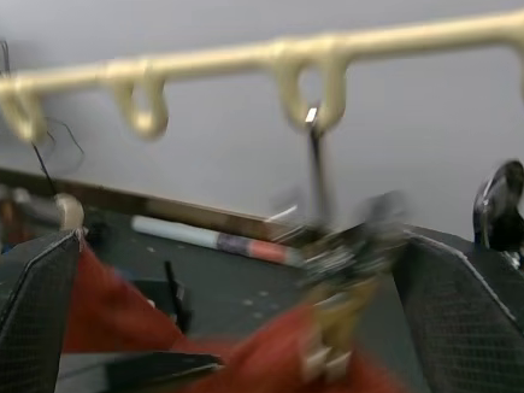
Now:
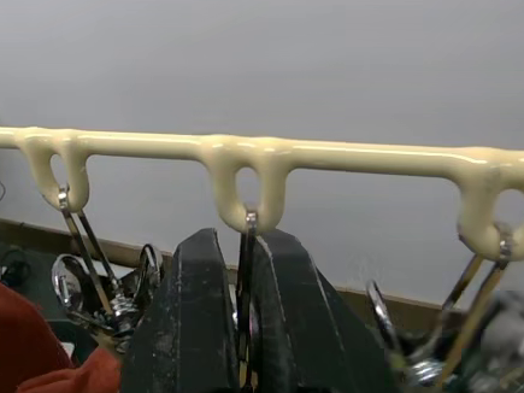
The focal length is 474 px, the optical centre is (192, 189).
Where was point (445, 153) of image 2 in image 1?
moved
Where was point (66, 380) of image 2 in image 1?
moved
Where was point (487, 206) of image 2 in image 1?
on the gripper
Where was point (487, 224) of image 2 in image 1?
on the gripper
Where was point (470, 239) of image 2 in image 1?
on the gripper
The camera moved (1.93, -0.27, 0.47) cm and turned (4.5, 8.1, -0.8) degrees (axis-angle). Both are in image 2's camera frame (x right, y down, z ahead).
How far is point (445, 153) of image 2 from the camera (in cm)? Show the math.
Same point in image 1: it moved, so can't triangulate
Depth by eye ≈ 9.1 cm
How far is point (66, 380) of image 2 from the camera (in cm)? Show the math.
Same point in image 1: it moved, so can't triangulate
Depth by eye ≈ 15.9 cm
